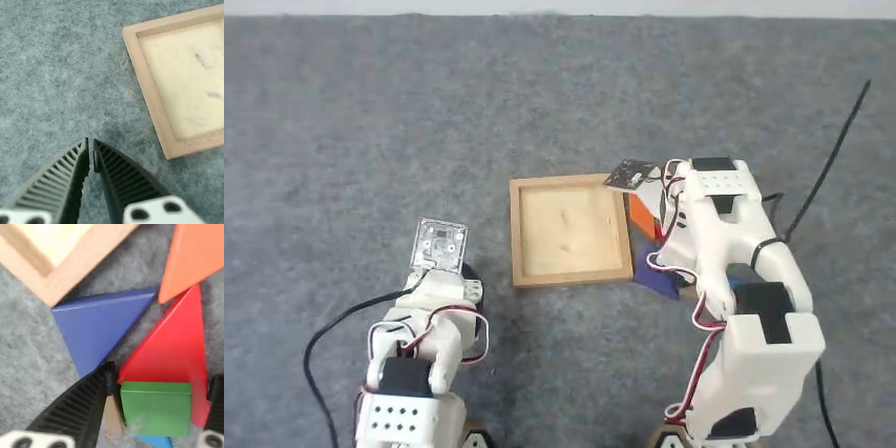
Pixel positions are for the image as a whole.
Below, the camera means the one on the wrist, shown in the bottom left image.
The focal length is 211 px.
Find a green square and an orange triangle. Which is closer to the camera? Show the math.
Green square: at (155, 408), depth ≈ 11.6 cm
Orange triangle: at (212, 246), depth ≈ 7.5 cm
Comparison: 7.5 < 11.6
Closer: orange triangle
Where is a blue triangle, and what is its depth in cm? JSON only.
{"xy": [98, 324], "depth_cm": 10.2}
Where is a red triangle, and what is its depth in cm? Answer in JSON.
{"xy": [174, 345], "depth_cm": 10.2}
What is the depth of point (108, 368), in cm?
11.6
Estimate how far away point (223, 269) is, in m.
0.089
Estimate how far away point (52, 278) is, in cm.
9.3
